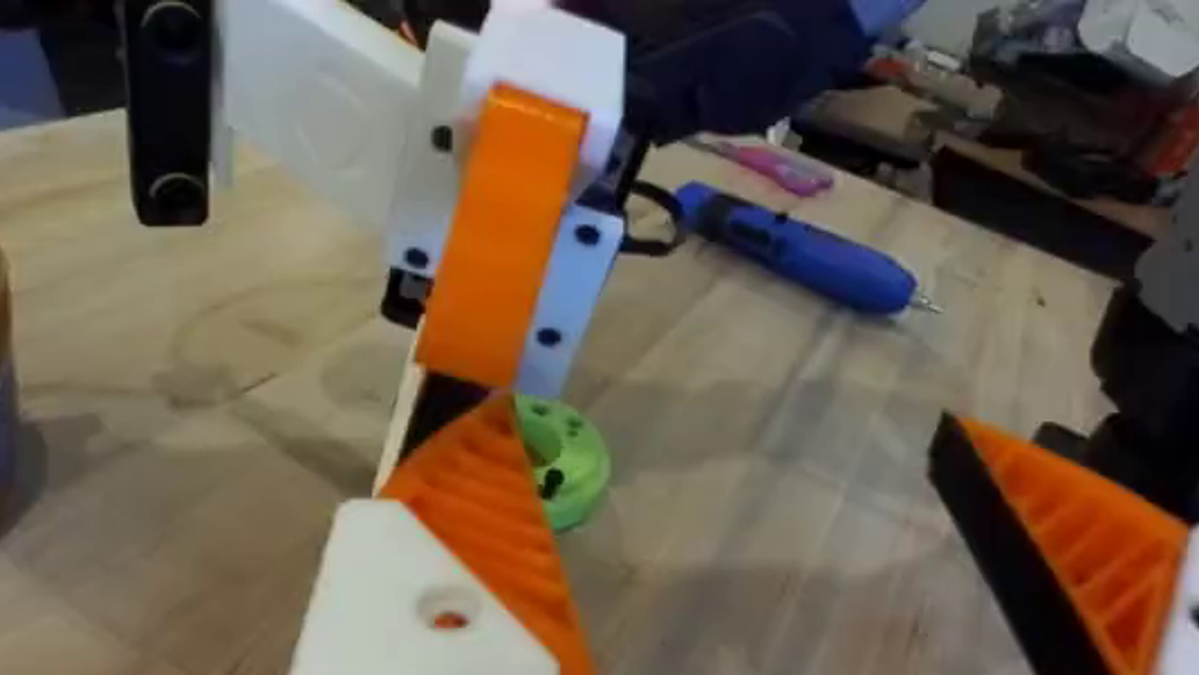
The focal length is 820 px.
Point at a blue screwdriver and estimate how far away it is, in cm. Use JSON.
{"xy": [812, 256], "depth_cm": 63.1}
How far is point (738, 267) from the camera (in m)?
0.66
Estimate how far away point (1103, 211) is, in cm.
159.9
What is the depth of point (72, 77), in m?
2.69
